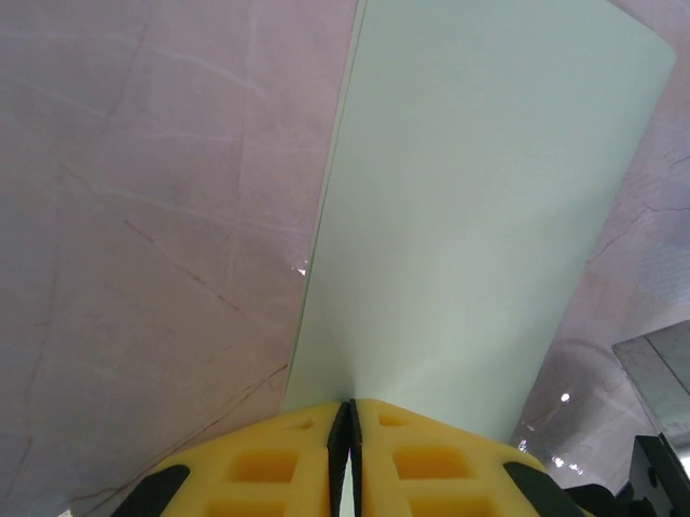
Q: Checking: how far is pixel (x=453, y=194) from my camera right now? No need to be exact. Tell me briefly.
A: Close to 8cm.
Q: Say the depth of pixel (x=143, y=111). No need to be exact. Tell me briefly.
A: Close to 5cm.
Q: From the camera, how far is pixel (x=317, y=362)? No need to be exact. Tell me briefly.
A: Pixel (x=317, y=362) sits about 8cm away.
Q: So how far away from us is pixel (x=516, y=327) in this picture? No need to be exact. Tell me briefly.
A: Maybe 12cm.
